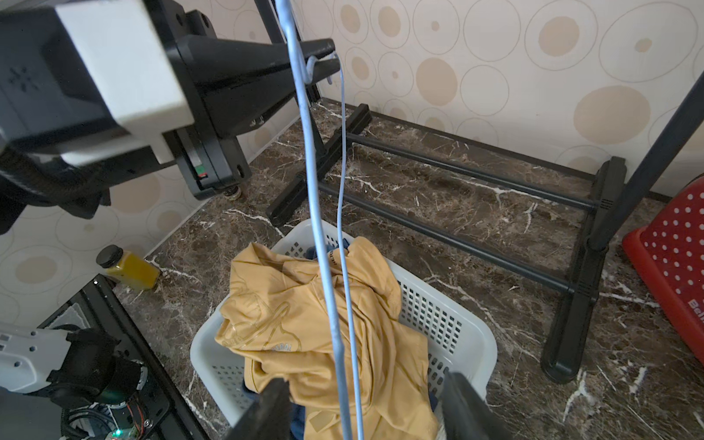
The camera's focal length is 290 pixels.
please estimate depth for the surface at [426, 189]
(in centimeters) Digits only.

61.7

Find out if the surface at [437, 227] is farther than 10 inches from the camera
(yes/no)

yes

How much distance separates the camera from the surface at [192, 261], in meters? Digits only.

0.667

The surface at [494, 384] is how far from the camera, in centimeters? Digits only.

39.1

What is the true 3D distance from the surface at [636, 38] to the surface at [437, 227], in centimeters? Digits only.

38.7

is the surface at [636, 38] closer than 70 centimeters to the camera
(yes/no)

yes

